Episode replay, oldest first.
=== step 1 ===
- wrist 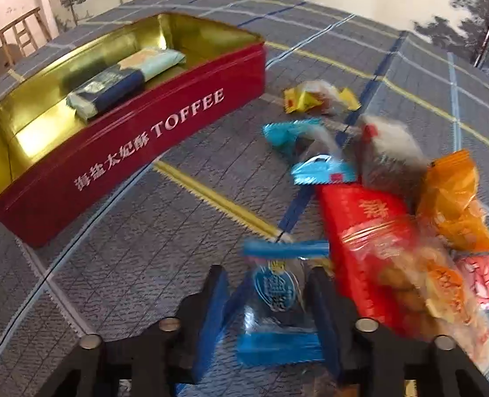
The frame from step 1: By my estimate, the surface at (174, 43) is 29.1 centimetres from the camera.
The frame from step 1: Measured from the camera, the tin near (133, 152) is 16.6 centimetres away.
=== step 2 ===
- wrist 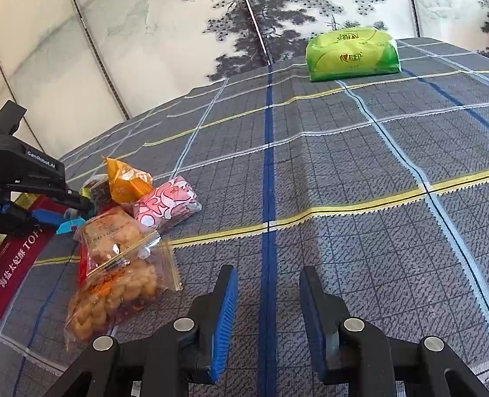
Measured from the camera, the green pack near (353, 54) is 31.4 centimetres away.
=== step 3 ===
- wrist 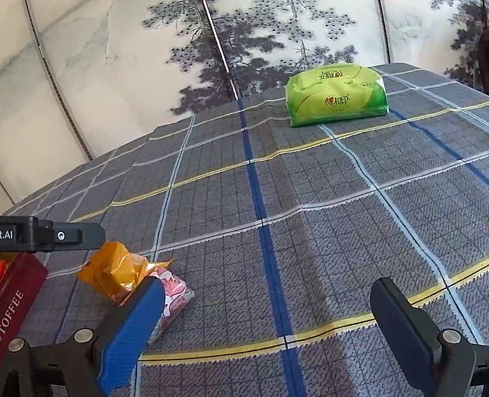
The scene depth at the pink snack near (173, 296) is 16.9 centimetres.
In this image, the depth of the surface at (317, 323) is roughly 14.0 centimetres.
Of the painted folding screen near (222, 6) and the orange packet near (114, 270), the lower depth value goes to the orange packet.
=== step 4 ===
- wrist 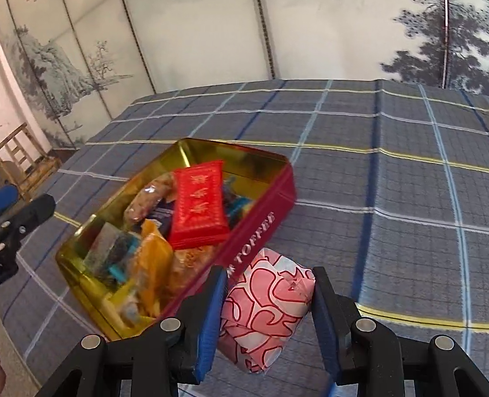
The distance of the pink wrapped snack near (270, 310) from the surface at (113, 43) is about 120.0 centimetres.
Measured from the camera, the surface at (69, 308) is 25.2 centimetres away.
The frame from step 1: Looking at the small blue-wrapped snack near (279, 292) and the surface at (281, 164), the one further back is the surface at (281, 164).
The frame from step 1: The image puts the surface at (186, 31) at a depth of 26.3 centimetres.
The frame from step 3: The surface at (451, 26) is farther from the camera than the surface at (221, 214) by 32.5 centimetres.
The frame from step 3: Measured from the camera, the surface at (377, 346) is 11.8 centimetres away.
